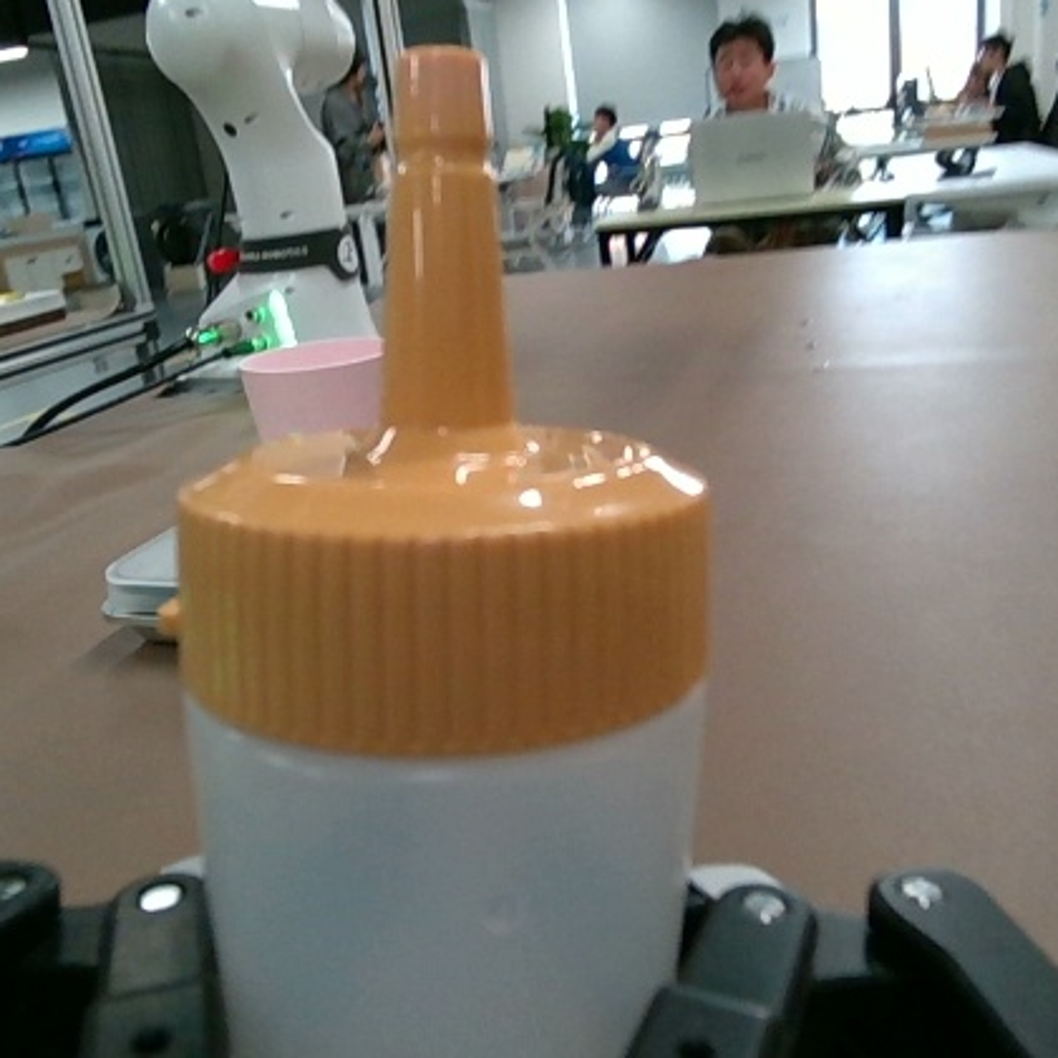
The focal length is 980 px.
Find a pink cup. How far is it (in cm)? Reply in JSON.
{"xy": [321, 384], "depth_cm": 44.1}
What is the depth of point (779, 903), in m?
0.110
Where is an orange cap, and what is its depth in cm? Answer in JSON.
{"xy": [449, 580], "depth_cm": 7.9}
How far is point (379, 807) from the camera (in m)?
0.082
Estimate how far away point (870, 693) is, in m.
0.361
